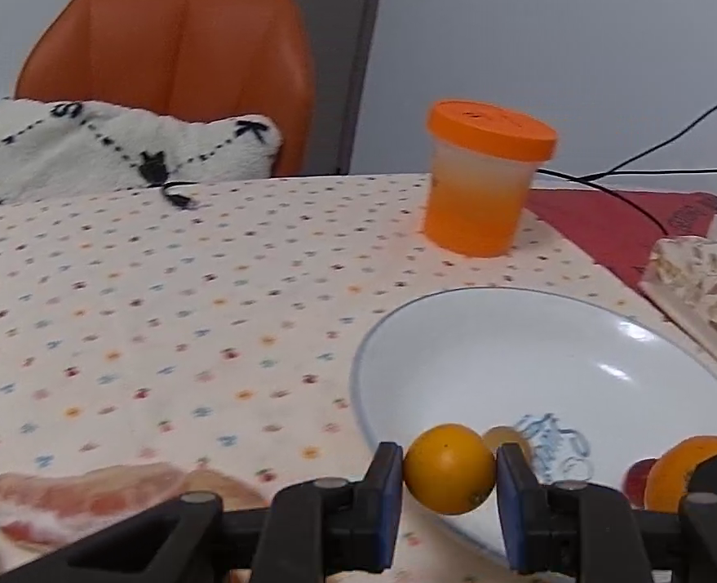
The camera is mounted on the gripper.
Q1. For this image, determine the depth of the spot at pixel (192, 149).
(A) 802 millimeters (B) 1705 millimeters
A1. A

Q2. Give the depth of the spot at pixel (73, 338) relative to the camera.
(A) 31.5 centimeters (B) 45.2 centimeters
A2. A

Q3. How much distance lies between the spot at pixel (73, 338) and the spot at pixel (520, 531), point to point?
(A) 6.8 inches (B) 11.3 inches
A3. B

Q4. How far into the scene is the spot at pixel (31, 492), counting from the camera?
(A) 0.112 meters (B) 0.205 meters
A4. B

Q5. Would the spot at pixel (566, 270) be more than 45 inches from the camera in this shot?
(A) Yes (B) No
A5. B

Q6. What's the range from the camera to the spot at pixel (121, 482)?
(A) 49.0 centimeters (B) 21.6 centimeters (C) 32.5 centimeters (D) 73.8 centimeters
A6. B

